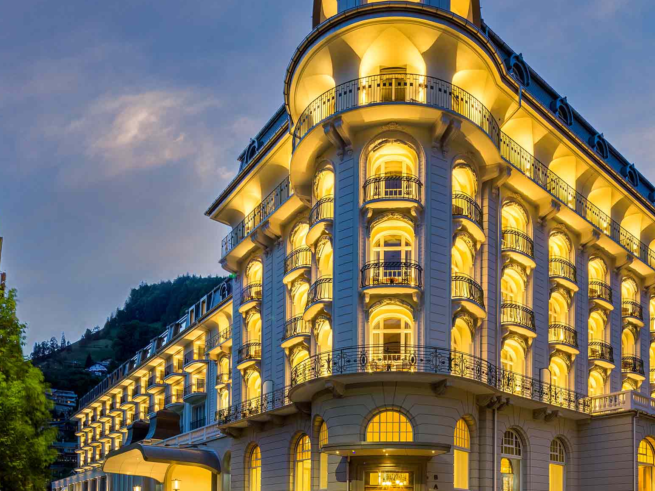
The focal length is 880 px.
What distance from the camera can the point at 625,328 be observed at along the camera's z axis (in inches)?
2137

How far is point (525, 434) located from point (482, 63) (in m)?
17.9

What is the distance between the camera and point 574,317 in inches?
1866

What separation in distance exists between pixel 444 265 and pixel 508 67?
11853 millimetres

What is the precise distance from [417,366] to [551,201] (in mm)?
14164

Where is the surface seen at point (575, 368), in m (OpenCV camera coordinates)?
(13.46, 6.68, 46.98)

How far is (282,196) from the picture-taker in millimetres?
48139

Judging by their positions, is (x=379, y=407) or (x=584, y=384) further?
(x=584, y=384)

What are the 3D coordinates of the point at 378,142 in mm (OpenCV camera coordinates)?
(2229, -4508, 38153)

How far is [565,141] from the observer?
46059mm

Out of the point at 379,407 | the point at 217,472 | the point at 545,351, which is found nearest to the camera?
the point at 379,407

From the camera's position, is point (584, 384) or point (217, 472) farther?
point (217, 472)

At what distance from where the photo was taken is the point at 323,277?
129 ft

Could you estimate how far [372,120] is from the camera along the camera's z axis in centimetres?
3744

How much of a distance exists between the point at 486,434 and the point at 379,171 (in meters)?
12.7

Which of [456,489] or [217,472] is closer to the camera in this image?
[456,489]

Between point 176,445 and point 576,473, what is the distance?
34779 millimetres

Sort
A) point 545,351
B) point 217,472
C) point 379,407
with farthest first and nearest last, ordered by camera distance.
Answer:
point 217,472, point 545,351, point 379,407

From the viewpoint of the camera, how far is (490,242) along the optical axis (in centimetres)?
4093

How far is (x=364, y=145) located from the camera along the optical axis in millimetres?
38042

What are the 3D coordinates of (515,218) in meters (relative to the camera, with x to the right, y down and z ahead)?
(9.59, -1.40, 44.22)

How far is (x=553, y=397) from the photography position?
44.4m

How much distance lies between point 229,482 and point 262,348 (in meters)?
13.1
